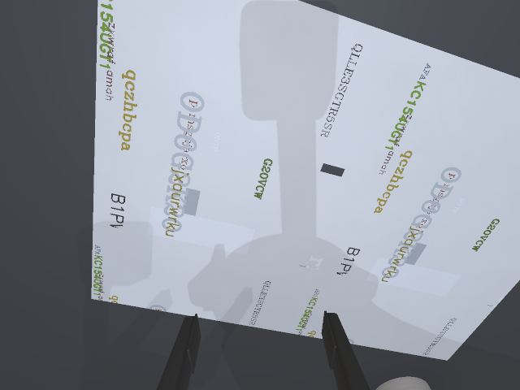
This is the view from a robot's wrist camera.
> What forward advance puts the fingertips level with the sheet of paper near <301, 173>?
(A) 0.043 m (B) 0.070 m (C) 0.027 m
(B)
> Are the gripper and the sheet of paper near <301, 173> aligned to within 0.02 m?
(A) No (B) Yes
(A)
> how much do i slide the jaws over and up or down so they're lined up on the spot at pixel <175, 122>
(A) right 0.044 m / up 0.068 m (B) left 0.044 m / up 0.068 m (C) right 0.044 m / down 0.068 m (D) left 0.044 m / down 0.068 m
(B)
> How far in front of the tool tip does the spot at pixel <47, 277> sit along the tool axis, ignoring sideways offset?
(A) 0.067 m (B) 0.137 m
(A)
> Depth of the spot at pixel <175, 122> from the viewer?
(A) 0.145 m (B) 0.211 m
(A)
> How far forward until the jaws are level with the spot at pixel <466, 292>?
(A) 0.069 m (B) 0.142 m (C) 0.099 m
(A)
> In this wrist-cam shot, is the spot at pixel <466, 292> right of the fingers?
(A) No (B) Yes
(B)
> How far to the left or right of where the gripper is pointing is the spot at pixel <47, 277>?
(A) right 0.146 m (B) left 0.146 m
(B)
